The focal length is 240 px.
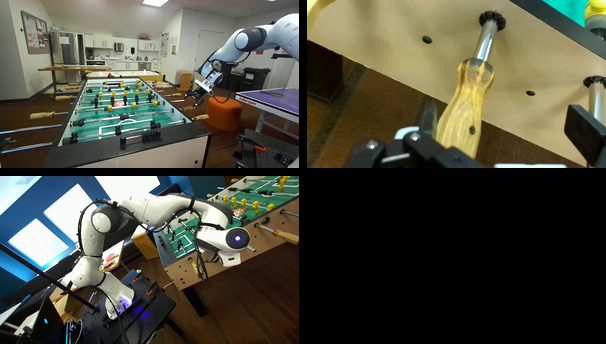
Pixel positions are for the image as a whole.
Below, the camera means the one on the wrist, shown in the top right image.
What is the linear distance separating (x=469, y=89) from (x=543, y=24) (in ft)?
0.368

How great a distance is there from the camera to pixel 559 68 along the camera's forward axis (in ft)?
0.981

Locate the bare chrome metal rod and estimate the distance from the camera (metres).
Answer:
(596, 100), 0.285 metres

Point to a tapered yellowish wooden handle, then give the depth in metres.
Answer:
(470, 105), 0.193 metres

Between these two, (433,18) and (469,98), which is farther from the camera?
(433,18)

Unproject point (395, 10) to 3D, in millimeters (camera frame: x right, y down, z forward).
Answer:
(-73, -89, 291)

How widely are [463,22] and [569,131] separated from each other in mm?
171

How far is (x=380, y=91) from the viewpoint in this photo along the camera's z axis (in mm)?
1043

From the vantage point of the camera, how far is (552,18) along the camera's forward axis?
0.820ft

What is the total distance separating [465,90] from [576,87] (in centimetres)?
19.4

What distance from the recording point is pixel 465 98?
0.641ft

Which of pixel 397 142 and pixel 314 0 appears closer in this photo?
pixel 397 142

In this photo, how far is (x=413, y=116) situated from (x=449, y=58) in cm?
76.6

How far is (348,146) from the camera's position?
0.923 metres

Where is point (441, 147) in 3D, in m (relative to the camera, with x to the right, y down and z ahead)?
(-0.006, 0.027, 0.100)

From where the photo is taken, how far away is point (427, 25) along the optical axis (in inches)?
11.75

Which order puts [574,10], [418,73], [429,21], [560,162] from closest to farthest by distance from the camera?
[429,21]
[418,73]
[574,10]
[560,162]

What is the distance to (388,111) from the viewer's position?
1030 millimetres

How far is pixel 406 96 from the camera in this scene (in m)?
1.085
